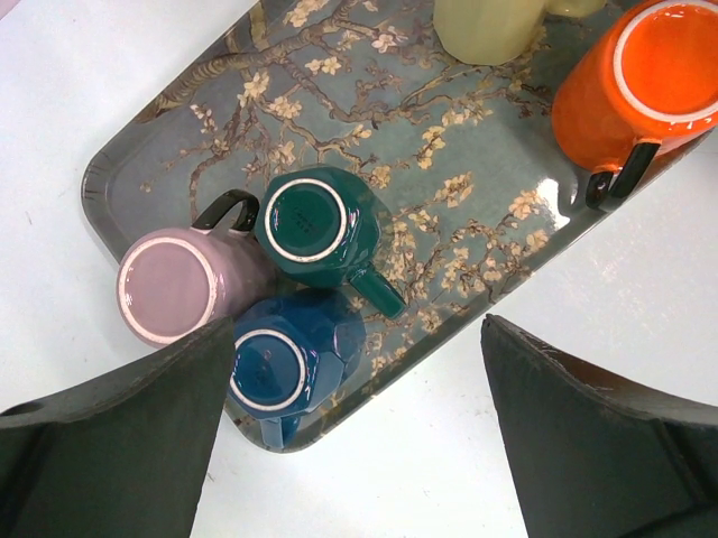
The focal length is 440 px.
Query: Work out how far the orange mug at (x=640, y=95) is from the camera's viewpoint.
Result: 24.7 centimetres
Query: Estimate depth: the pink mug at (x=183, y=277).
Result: 28.5 centimetres
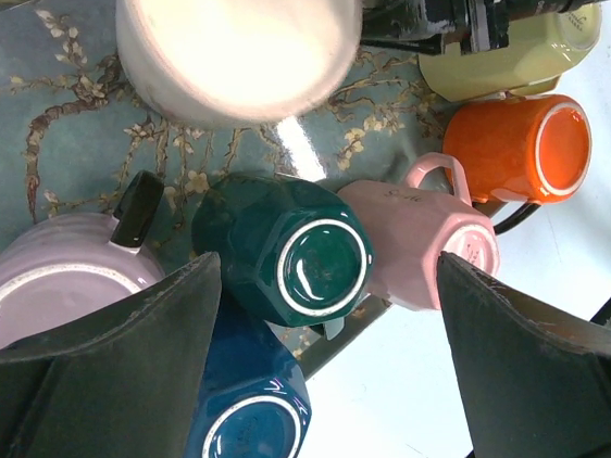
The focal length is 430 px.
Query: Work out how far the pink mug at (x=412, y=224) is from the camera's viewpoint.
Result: 24.8 centimetres
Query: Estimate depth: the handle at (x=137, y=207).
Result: 20.7 centimetres
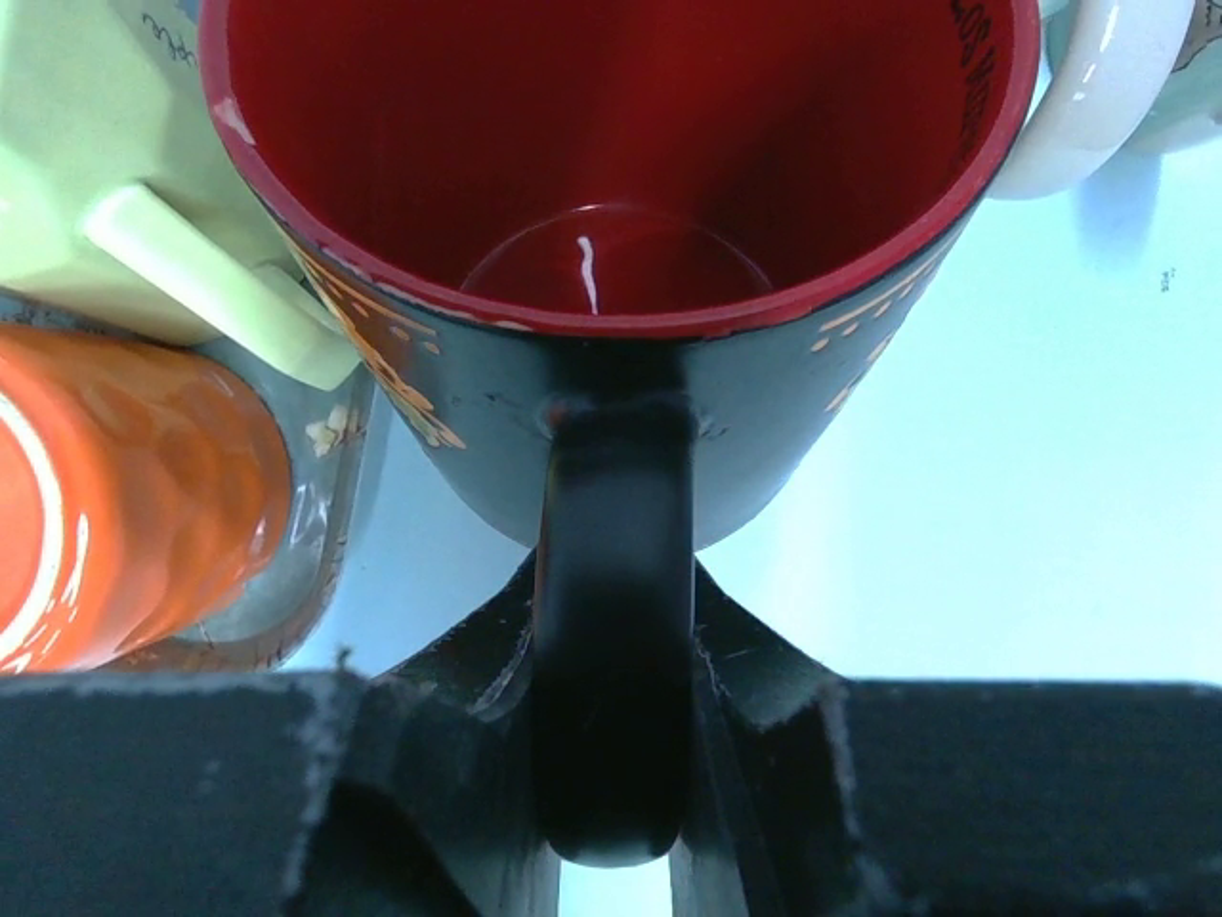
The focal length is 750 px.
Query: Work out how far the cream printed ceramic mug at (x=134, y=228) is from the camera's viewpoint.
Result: 14.7 centimetres
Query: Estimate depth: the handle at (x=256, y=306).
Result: 16.7 centimetres
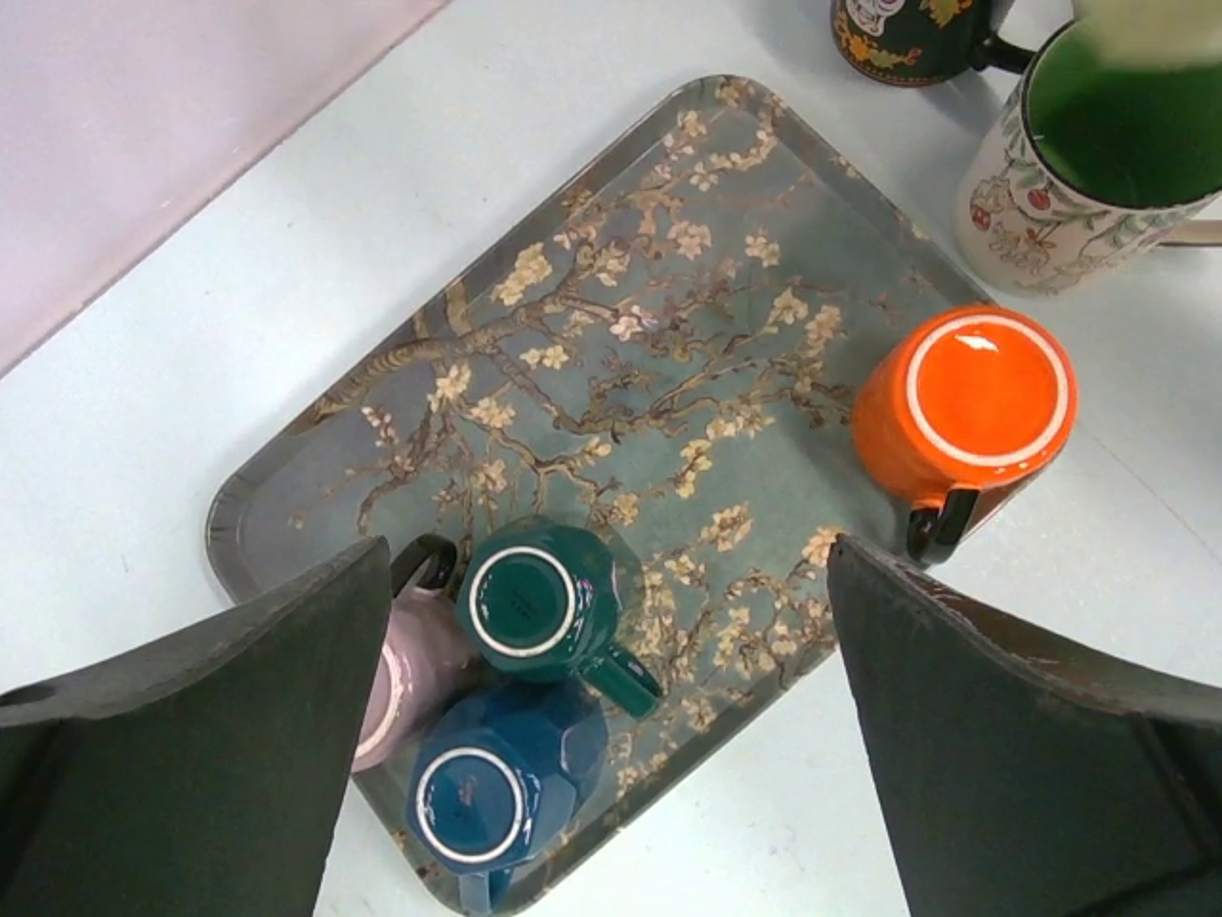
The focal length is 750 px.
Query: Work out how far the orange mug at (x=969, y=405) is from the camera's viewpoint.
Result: 33.6 centimetres
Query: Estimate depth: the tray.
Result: 44.5 centimetres
